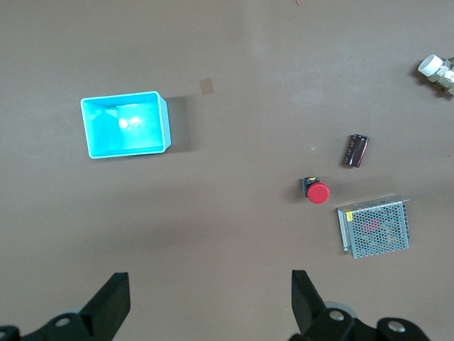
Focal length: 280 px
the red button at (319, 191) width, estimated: 1.5 inches
